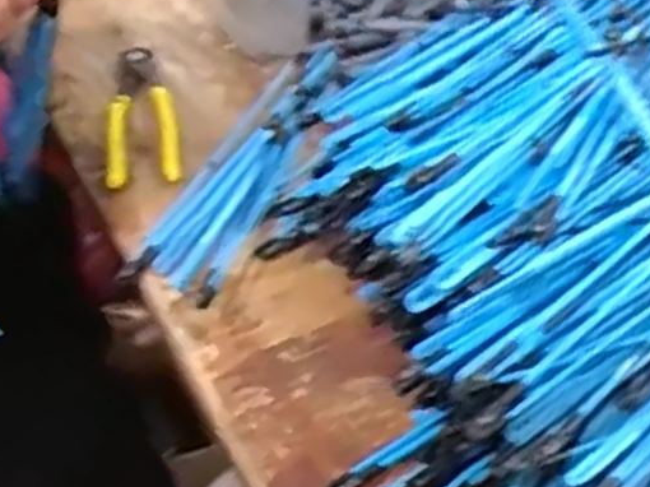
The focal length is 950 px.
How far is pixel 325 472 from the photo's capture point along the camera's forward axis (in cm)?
50.6

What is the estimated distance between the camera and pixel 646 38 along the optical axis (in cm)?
59.4

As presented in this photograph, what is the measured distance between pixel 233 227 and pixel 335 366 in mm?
130

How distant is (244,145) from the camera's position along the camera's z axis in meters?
0.692

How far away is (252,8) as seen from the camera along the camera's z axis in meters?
0.859

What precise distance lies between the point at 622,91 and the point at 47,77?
46.9cm

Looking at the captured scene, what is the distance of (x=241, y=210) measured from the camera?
64.9 cm

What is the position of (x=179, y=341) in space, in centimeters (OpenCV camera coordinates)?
(-9.0, 6.0, 57.9)

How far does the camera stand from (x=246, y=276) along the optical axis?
2.018 feet

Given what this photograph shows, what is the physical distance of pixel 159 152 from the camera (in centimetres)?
70.5

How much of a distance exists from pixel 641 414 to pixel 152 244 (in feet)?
1.087

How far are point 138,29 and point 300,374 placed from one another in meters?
0.453

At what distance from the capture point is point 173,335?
58.1cm

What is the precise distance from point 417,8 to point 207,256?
304 mm

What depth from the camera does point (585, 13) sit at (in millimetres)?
630

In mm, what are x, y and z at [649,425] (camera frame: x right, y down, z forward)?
(161, 91, 467)

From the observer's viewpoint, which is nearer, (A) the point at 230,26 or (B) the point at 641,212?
(B) the point at 641,212

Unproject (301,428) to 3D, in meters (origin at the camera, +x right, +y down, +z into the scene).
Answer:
(-0.013, 0.105, 0.527)

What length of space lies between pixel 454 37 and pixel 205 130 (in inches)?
8.39
